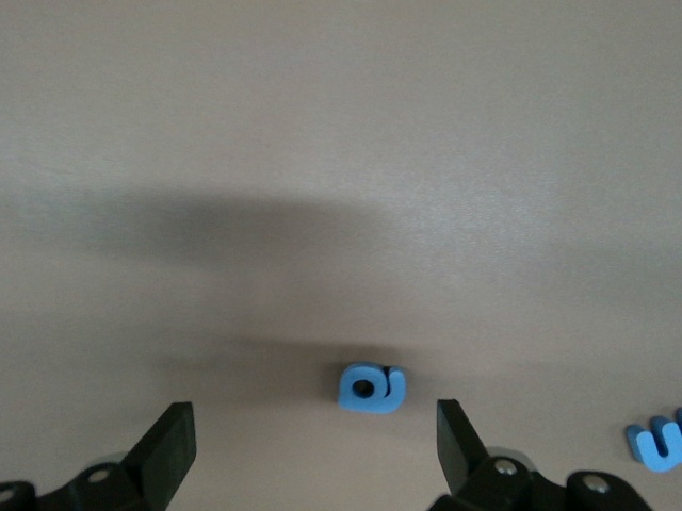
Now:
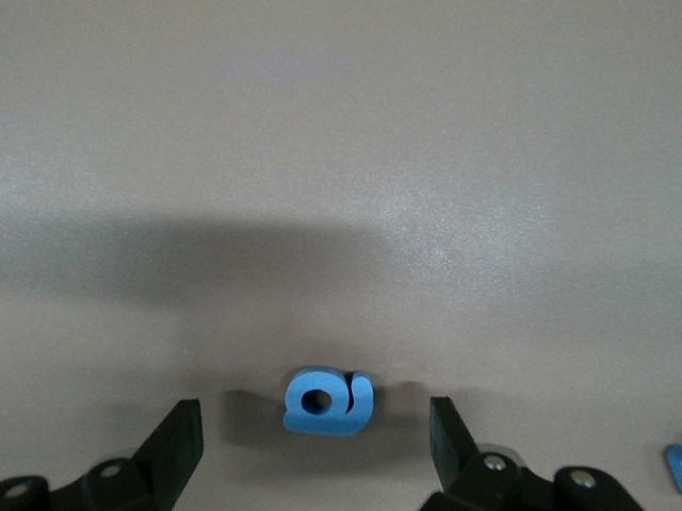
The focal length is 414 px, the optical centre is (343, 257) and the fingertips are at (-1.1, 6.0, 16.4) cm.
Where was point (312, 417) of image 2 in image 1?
[360, 400]
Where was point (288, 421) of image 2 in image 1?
[341, 402]
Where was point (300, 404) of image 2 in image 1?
[351, 390]
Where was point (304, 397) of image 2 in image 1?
[353, 385]
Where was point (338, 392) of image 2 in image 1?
[379, 382]
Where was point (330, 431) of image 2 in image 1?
[373, 410]
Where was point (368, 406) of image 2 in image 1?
[401, 392]
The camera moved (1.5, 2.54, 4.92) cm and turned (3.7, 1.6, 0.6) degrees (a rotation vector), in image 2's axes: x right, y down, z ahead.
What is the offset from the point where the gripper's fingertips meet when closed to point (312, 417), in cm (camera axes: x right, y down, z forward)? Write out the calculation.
In image 1: (360, 400)
Lens distortion: small
Without the rotation = (360, 400) rotated by (-3.7, -1.6, -0.6) degrees = (350, 430)
Parallax in x = 350 − 312 = 38 px
Pixels from centre = 350 − 343 = 7 px
Depth = (focal length × move right − pixels from centre × move ahead) / parallax = (414 × 1.5 − 7 × 4.92) / 38 = (621 − 34.44) / 38 = 586.56 / 38 = 15.4 cm
Right of the camera = (x − centre x) × depth / focal length = (312 − 343) × 15.4 / 414 = -1.2 cm
Down from the camera = (y − centre y) × depth / focal length = (417 − 257) × 15.4 / 414 = 6.0 cm
Offset = (right, down, depth) − fingertips = (-1.2, 6.0, 15.4) − (-1.1, 6.0, 16.4) = (-0.1, 0.0, -1.0) cm
Is that point where the fingertips would close? yes
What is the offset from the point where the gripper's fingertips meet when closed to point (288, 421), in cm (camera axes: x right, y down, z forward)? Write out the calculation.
In image 1: (341, 402)
Lens distortion: small
Without the rotation = (341, 402) rotated by (-3.7, -1.6, -0.6) degrees = (331, 433)
Parallax in x = 331 − 288 = 43 px
Pixels from centre = 331 − 343 = -12 px
Depth = (focal length × move right − pixels from centre × move ahead) / parallax = (414 × 1.5 − (-12) × 4.92) / 43 = (621 − (-59.04)) / 43 = 680.04 / 43 = 15.8 cm
Right of the camera = (x − centre x) × depth / focal length = (288 − 343) × 15.8 / 414 = -2.1 cm
Down from the camera = (y − centre y) × depth / focal length = (421 − 257) × 15.8 / 414 = 6.3 cm
Offset = (right, down, depth) − fingertips = (-2.1, 6.3, 15.8) − (-1.1, 6.0, 16.4) = (-1.0, 0.3, -0.6) cm
Is that point where the fingertips would close? yes
